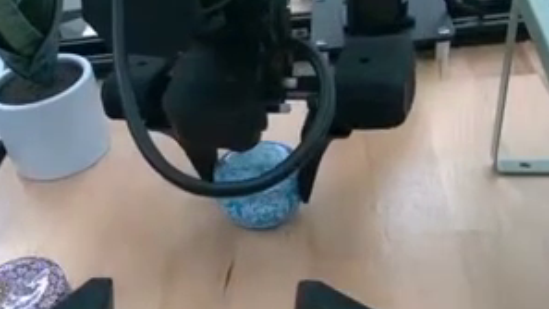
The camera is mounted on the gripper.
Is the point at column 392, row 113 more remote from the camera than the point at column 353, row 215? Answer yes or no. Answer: No
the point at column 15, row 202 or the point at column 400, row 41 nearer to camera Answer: point at column 400, row 41
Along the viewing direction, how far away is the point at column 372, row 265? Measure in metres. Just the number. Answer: 0.396
